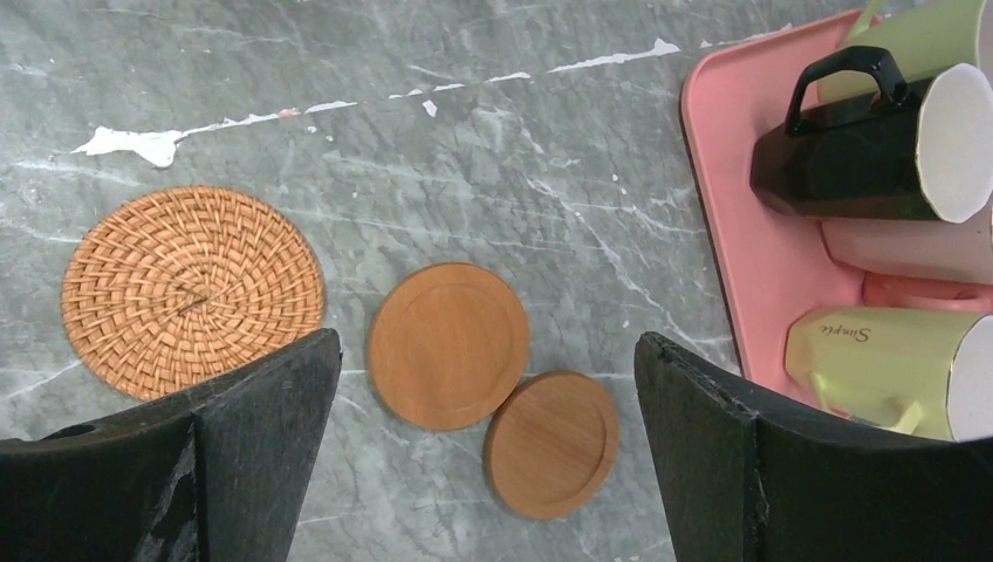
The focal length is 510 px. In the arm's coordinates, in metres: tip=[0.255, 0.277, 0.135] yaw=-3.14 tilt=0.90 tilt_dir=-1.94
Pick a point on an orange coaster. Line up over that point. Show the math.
Orange coaster: pixel (450, 338)
Spot straight below the gripper: (399, 305)
Error right in the picture ~ 0.027 m
Error up in the picture ~ -0.020 m
Picture right, in the arm's axes = (cos(yaw), sin(yaw)) = (cos(-3.14), sin(-3.14)) = (-1.000, -0.002)
Picture up, in the arm's axes = (-sin(yaw), cos(yaw)) = (0.002, -1.000)
Move = error right * picture right + error up * picture up = 0.027 * (-1.000, -0.002) + (-0.020) * (0.002, -1.000) = (-0.027, 0.020) m
Goal = tip + move = (0.255, 0.277) + (-0.027, 0.020) = (0.228, 0.297) m
Distance to move = sqrt((-0.027)**2 + 0.020**2) = 0.034 m
Lined up already (within 0.02 m)? 0.034 >= 0.02, so no
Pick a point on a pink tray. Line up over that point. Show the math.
Pink tray: pixel (783, 280)
Spot straight below the gripper: (399, 305)
Error right in the picture ~ 0.294 m
Error up in the picture ~ 0.006 m
Picture right, in the arm's axes = (cos(yaw), sin(yaw)) = (cos(-3.14), sin(-3.14)) = (-1.000, -0.002)
Picture up, in the arm's axes = (-sin(yaw), cos(yaw)) = (0.002, -1.000)
Move = error right * picture right + error up * picture up = 0.294 * (-1.000, -0.002) + 0.006 * (0.002, -1.000) = (-0.294, -0.007) m
Goal = tip + move = (0.255, 0.277) + (-0.294, -0.007) = (-0.039, 0.270) m
Distance to move = sqrt((-0.294)**2 + (-0.007)**2) = 0.294 m
Lined up already (within 0.02 m)? 0.294 >= 0.02, so no
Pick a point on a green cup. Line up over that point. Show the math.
Green cup: pixel (936, 35)
Spot straight below the gripper: (399, 305)
Error right in the picture ~ 0.308 m
Error up in the picture ~ 0.158 m
Picture right, in the arm's axes = (cos(yaw), sin(yaw)) = (cos(-3.14), sin(-3.14)) = (-1.000, -0.002)
Picture up, in the arm's axes = (-sin(yaw), cos(yaw)) = (0.002, -1.000)
Move = error right * picture right + error up * picture up = 0.308 * (-1.000, -0.002) + 0.158 * (0.002, -1.000) = (-0.308, -0.159) m
Goal = tip + move = (0.255, 0.277) + (-0.308, -0.159) = (-0.053, 0.118) m
Distance to move = sqrt((-0.308)**2 + (-0.159)**2) = 0.347 m
Lined up already (within 0.02 m)? 0.347 >= 0.02, so no
